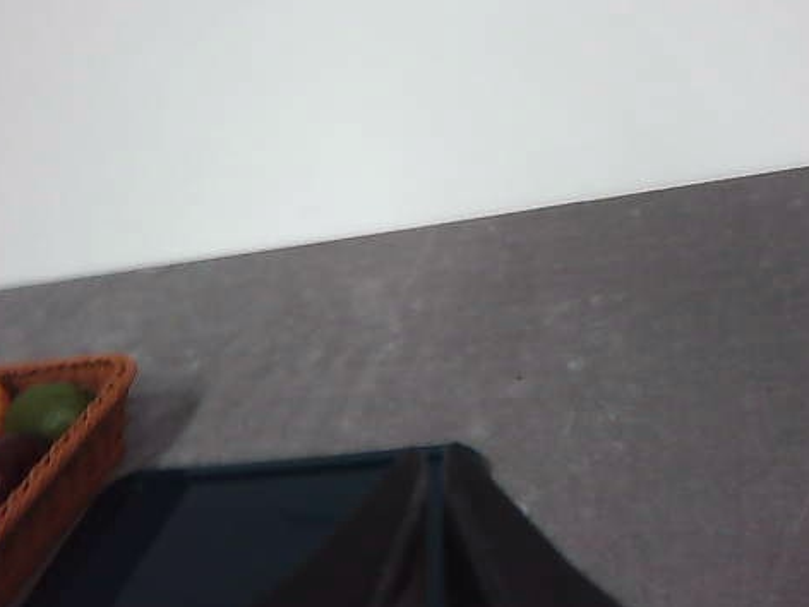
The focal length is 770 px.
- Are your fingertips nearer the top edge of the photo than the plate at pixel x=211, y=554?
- Yes.
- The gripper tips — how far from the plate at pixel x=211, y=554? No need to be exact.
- About 0.38 meters from the plate at pixel x=211, y=554.
